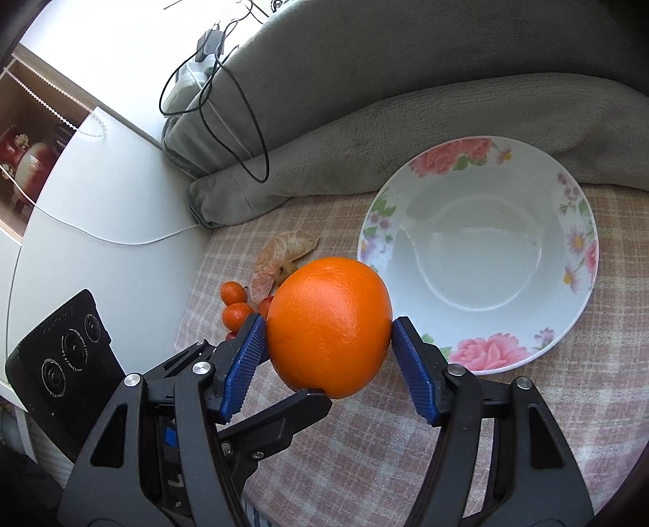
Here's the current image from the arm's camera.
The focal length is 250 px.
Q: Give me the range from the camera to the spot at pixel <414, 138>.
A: Around 19 centimeters
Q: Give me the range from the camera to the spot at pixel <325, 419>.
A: Around 18 centimeters
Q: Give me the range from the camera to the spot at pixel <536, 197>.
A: Around 13 centimeters
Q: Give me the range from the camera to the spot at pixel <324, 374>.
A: Around 9 centimeters
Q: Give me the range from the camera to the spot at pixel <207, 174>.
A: Around 44 centimeters
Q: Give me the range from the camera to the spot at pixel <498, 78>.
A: Around 12 centimeters
